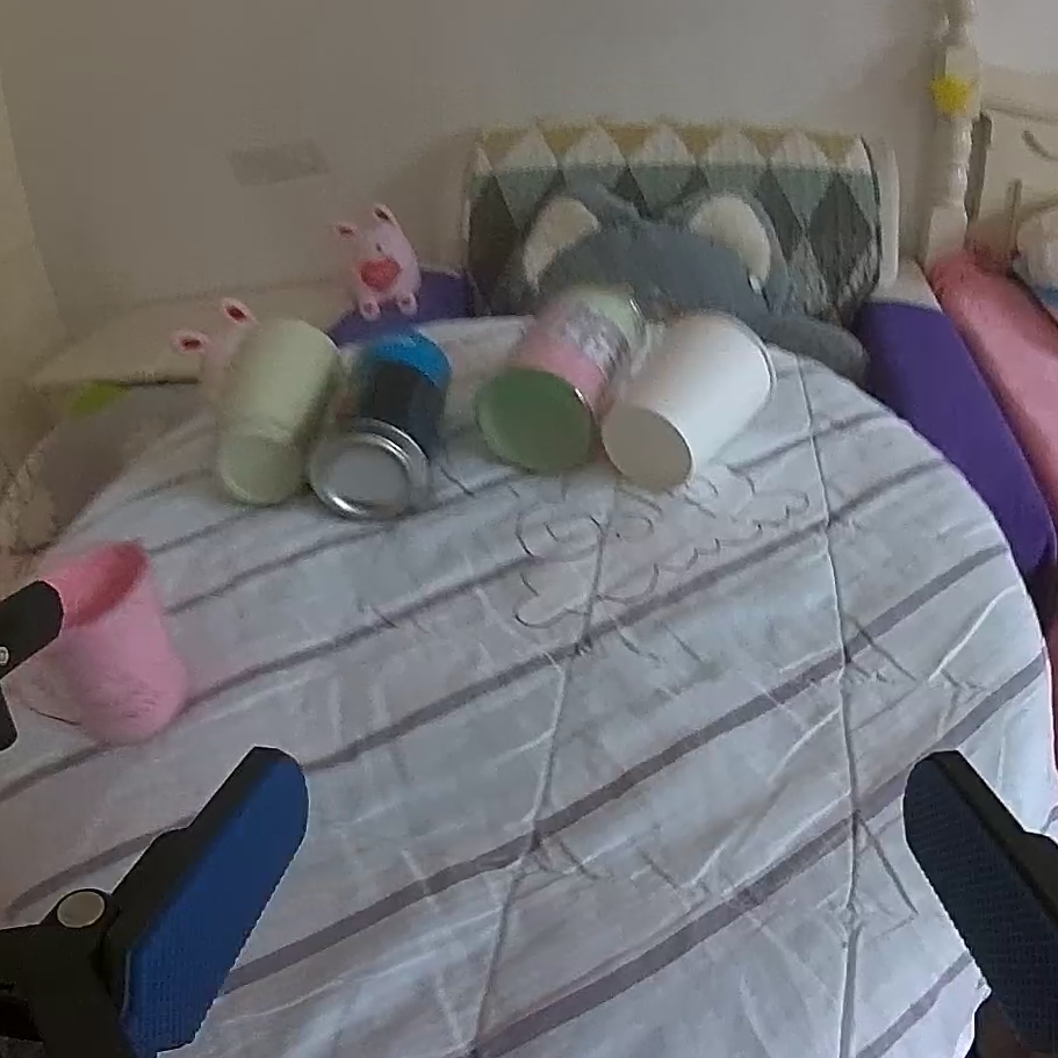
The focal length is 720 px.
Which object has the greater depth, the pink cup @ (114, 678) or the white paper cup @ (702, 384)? The white paper cup
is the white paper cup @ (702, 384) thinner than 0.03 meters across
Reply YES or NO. NO
